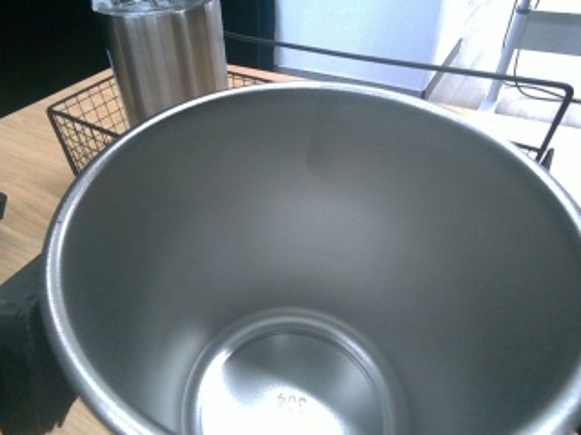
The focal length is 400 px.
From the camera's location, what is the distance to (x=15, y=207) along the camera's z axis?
0.355 meters

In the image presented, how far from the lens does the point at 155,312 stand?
0.096 meters

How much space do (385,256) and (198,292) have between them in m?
0.054

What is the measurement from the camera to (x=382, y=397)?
0.366 ft

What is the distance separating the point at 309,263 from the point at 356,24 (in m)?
1.825

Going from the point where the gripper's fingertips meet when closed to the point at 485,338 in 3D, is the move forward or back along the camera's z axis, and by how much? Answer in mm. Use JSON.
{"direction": "back", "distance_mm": 24}

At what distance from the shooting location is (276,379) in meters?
0.117

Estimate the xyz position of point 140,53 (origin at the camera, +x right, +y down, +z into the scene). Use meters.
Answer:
(-0.101, -0.110, 0.256)

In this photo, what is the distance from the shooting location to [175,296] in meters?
0.103

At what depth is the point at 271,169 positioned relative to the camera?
11.0 centimetres

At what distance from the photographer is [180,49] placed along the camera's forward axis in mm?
262

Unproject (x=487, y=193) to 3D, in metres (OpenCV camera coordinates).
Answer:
(0.043, -0.005, 0.089)

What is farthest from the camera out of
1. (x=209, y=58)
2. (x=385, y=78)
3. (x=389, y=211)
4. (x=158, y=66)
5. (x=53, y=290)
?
(x=385, y=78)

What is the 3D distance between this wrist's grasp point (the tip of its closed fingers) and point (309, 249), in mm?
12

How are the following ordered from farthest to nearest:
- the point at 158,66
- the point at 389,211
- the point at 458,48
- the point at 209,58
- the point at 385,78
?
the point at 458,48
the point at 385,78
the point at 209,58
the point at 158,66
the point at 389,211

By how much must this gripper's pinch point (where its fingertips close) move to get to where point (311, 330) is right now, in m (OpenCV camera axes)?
(0.006, 0.030, 0.016)

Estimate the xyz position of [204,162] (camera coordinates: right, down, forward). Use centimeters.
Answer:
(-2.2, -1.4, 9.9)

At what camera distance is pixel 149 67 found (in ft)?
0.863

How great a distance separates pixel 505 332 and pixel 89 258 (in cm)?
8.5

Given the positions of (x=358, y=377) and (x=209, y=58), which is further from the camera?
(x=209, y=58)

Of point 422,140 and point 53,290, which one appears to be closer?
point 53,290

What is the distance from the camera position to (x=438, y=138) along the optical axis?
0.094 metres

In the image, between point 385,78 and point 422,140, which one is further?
point 385,78

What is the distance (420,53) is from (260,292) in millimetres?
1818

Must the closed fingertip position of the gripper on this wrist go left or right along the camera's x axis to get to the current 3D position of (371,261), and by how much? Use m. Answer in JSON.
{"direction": "right", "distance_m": 0.023}

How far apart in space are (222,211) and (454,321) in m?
0.065

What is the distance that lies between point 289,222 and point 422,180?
40mm
